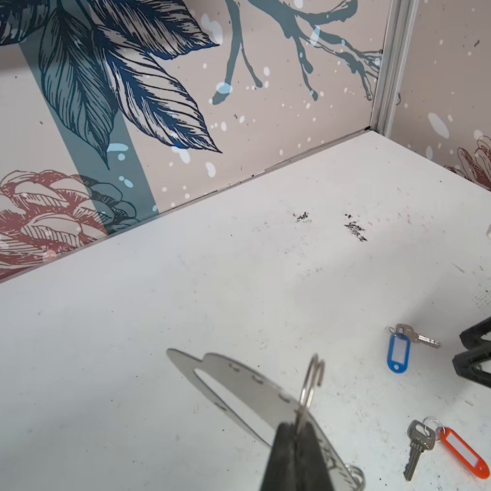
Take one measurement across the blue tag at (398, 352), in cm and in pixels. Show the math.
Real size ≈ 4.4 cm
Edges: (396, 373), (401, 334)
Size in the image = √((401 - 396)² + (373 - 334)²) = 39 px
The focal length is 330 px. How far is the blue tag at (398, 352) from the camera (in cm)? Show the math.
Depth = focal length × real size / size in the image = 330 × 4.4 / 39 = 37.2 cm
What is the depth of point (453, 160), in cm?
72.4
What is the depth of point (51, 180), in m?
0.460
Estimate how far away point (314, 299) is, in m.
0.435
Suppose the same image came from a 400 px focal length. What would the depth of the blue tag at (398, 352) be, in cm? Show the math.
Depth = focal length × real size / size in the image = 400 × 4.4 / 39 = 45.1 cm
